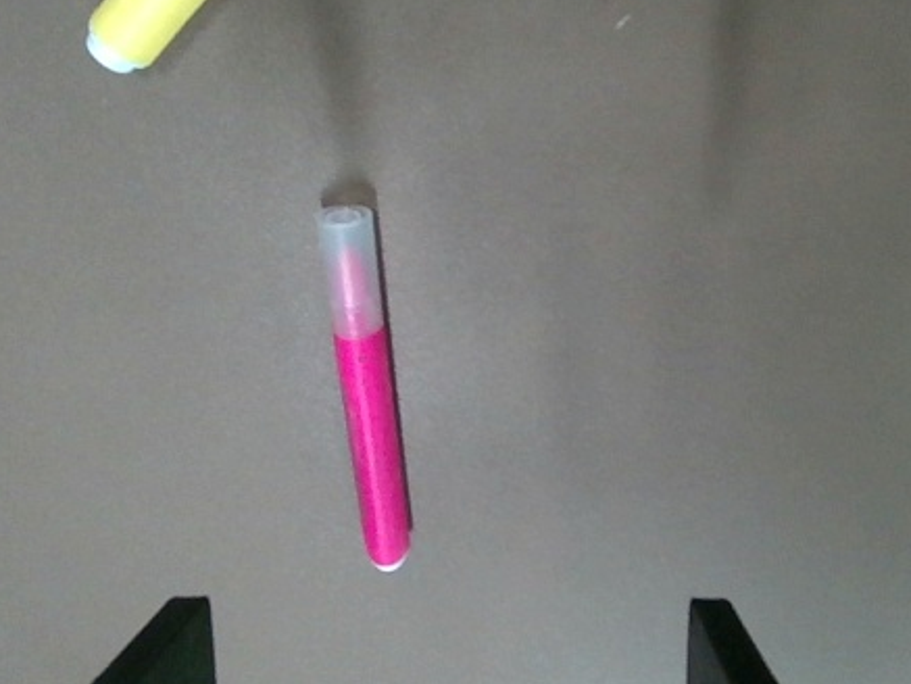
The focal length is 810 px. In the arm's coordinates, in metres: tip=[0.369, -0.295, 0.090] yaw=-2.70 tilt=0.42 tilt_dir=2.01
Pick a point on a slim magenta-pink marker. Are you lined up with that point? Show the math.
Slim magenta-pink marker: at (349, 240)
Where the gripper would land: (465, 376)
Gap right in the picture ≈ -0.029 m
Gap up in the picture ≈ 0.053 m
Picture right, in the arm's axes = (cos(yaw), sin(yaw)) = (cos(-2.70), sin(-2.70)) = (-0.904, -0.427)
Picture up, in the arm's axes = (-sin(yaw), cos(yaw)) = (0.427, -0.904)
Move = gap right × picture right + gap up × picture up = -0.029 × (-0.904, -0.427) + 0.053 × (0.427, -0.904) = (0.049, -0.036) m
New position = tip + move = (0.369, -0.295) + (0.049, -0.036) = (0.418, -0.331) m
Length of the move = √(0.049² + (-0.036)²) = 0.061 m
Lined up (within 0.02 m)? 0.061 ≥ 0.02, so no
